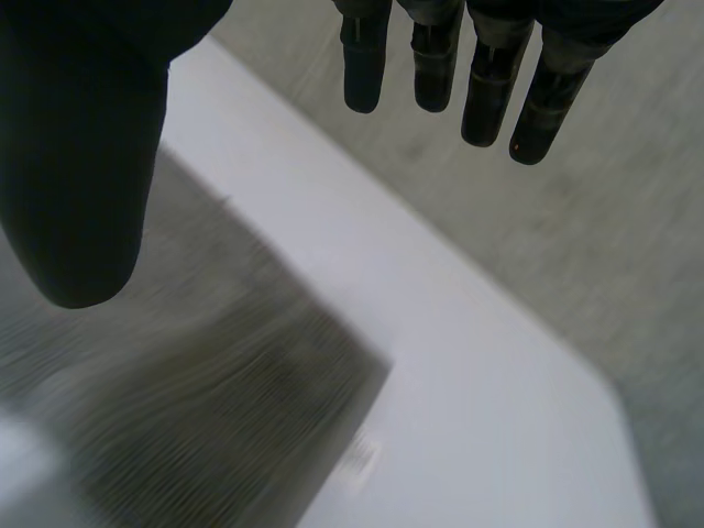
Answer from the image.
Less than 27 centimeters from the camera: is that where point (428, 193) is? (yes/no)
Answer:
no
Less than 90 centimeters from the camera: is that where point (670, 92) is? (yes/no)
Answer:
yes
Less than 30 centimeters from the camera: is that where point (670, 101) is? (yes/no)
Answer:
no
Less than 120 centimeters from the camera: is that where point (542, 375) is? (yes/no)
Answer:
yes
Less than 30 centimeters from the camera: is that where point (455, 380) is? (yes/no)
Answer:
no
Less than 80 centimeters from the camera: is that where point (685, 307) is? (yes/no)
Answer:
yes
